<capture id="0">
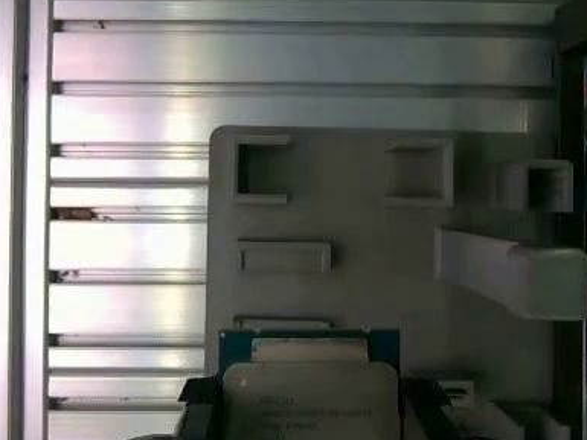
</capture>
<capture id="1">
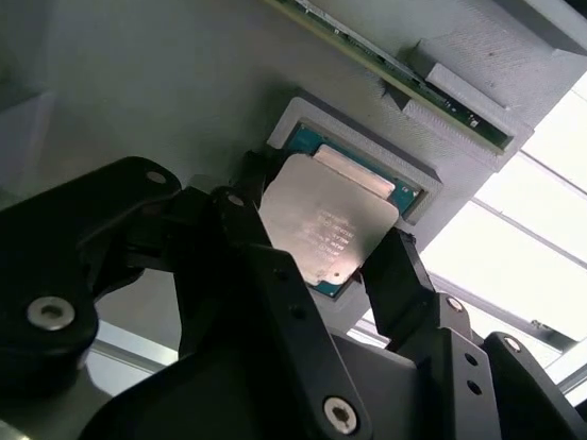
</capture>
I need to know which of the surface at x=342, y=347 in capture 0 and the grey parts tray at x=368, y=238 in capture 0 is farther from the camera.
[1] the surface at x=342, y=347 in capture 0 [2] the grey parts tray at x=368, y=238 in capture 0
[2] the grey parts tray at x=368, y=238 in capture 0
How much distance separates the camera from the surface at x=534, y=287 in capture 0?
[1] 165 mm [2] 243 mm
[2] 243 mm
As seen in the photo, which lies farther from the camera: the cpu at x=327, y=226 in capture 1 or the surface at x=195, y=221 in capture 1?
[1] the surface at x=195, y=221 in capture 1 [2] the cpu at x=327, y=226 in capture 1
[2] the cpu at x=327, y=226 in capture 1
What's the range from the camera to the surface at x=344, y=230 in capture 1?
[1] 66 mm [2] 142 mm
[2] 142 mm
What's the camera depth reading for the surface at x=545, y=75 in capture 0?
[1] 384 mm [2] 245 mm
[1] 384 mm
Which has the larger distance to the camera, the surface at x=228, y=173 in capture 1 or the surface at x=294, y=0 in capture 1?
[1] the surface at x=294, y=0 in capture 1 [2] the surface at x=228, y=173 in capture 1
[2] the surface at x=228, y=173 in capture 1
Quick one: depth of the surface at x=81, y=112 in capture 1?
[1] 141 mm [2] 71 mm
[1] 141 mm
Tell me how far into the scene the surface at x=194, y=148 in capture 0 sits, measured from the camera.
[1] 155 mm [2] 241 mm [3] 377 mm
[3] 377 mm
